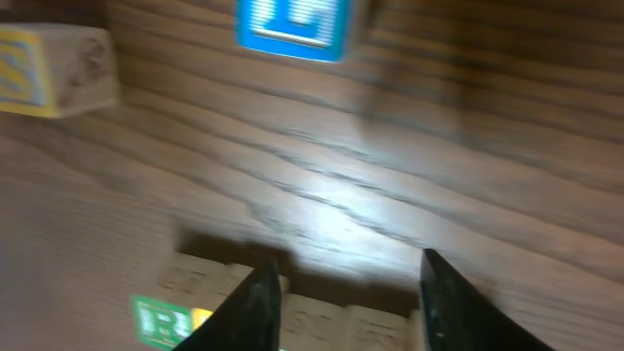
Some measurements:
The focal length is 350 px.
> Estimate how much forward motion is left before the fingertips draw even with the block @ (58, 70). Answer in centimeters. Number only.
5
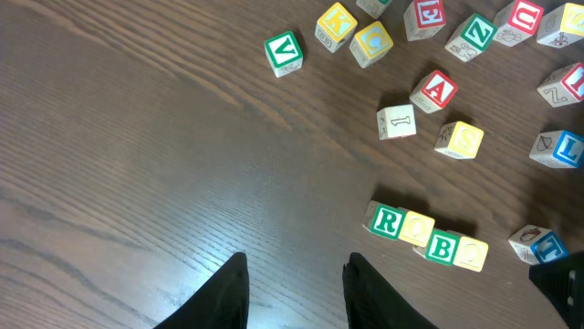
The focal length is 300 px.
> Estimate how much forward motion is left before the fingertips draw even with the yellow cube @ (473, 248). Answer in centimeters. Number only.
16
